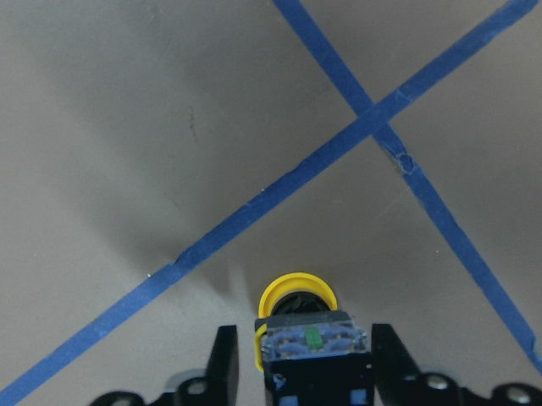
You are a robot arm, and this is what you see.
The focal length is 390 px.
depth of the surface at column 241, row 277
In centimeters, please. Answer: Estimated at 20 centimeters.
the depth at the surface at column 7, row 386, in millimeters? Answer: 198 millimeters.
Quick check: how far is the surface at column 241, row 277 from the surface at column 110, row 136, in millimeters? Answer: The distance is about 93 millimeters.
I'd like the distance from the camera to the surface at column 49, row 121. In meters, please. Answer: Close to 0.18 meters.
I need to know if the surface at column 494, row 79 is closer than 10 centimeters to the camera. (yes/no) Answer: no
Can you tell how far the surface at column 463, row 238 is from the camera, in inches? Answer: Estimated at 8 inches.
